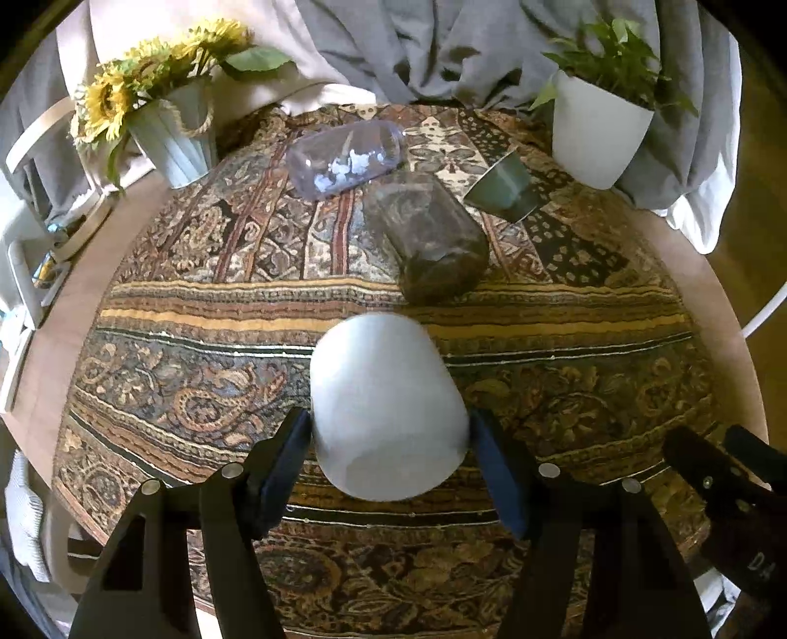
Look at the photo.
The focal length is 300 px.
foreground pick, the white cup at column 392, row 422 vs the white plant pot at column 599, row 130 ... The white cup.
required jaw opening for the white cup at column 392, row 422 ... 5.5 cm.
